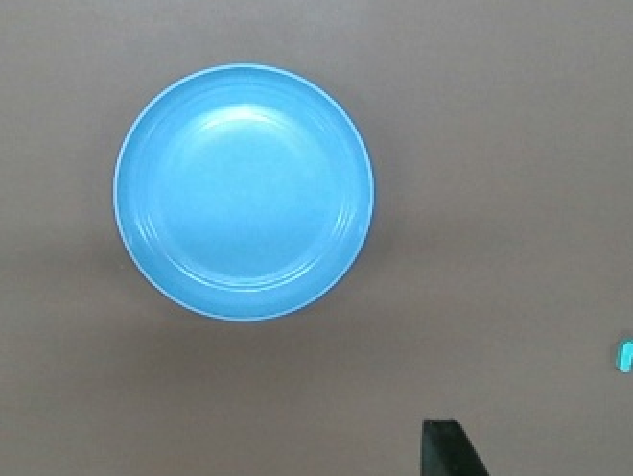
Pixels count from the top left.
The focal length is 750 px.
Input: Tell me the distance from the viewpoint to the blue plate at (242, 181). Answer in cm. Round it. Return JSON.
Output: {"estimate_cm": 58}
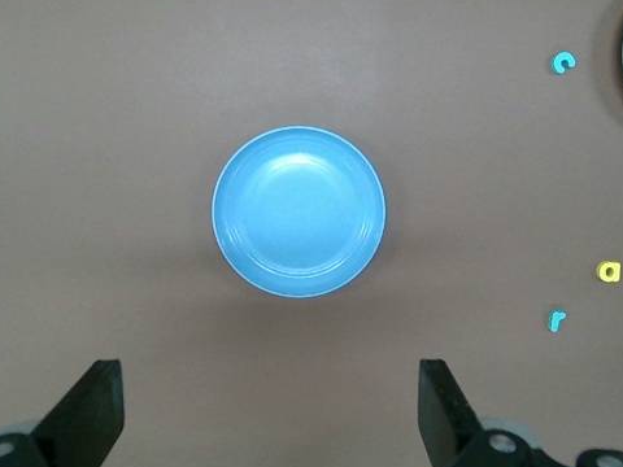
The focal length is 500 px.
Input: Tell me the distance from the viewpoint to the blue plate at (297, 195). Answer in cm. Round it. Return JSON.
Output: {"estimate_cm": 59}
